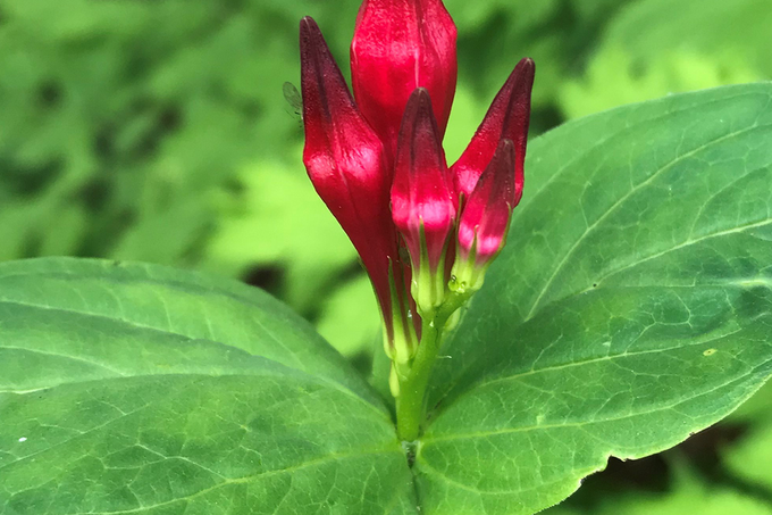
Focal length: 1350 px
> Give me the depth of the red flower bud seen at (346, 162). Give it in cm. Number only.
12.5
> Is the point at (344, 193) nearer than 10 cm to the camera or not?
No.
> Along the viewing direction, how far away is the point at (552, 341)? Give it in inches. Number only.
5.0
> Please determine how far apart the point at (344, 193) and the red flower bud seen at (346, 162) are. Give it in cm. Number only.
0.3
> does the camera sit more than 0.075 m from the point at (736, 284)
Yes.
